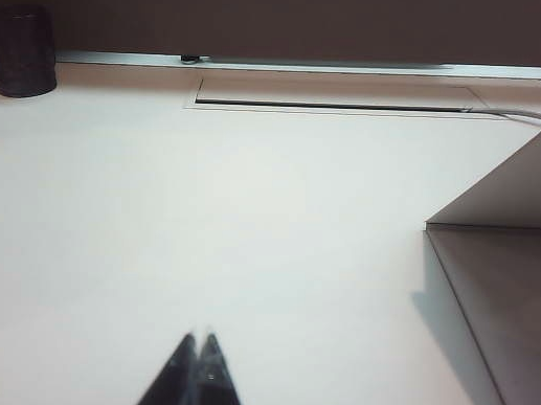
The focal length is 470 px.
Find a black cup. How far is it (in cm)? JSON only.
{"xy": [16, 31], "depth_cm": 54.6}
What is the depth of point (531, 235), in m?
0.36
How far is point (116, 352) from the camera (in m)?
0.27
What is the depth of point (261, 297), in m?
0.31
